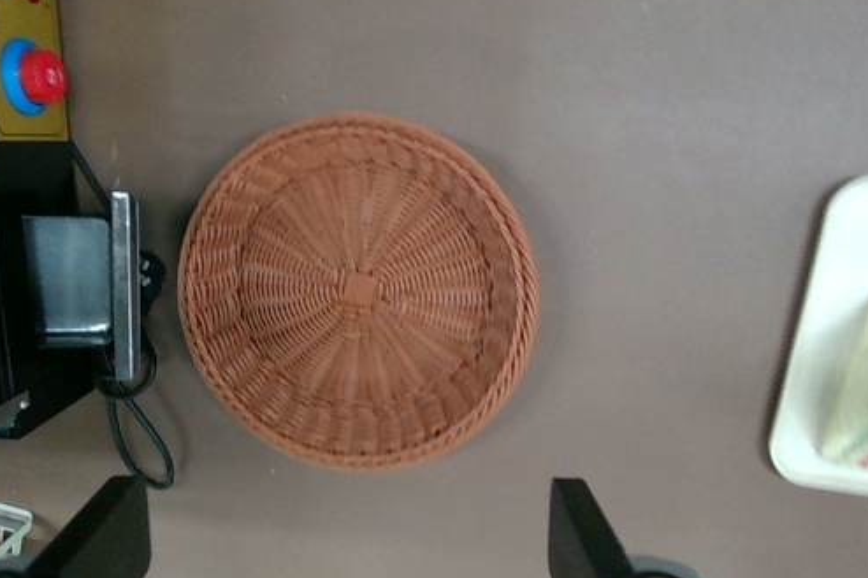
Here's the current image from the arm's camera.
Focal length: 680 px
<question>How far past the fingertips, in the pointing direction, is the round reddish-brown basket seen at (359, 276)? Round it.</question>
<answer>About 42 centimeters.</answer>
